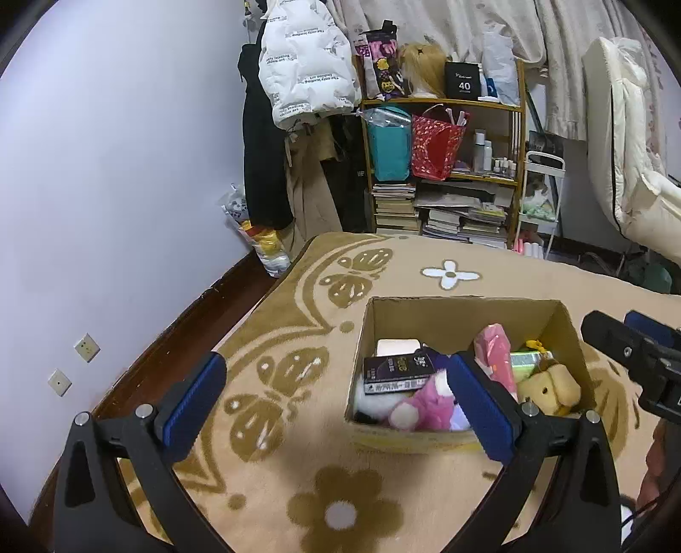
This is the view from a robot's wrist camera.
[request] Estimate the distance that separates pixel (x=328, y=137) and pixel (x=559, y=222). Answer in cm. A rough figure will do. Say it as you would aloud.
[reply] one hundred twenty-nine centimetres
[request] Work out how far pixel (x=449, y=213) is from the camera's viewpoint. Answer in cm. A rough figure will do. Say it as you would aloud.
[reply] one hundred eight centimetres
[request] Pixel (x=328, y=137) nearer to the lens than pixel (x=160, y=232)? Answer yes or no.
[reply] no
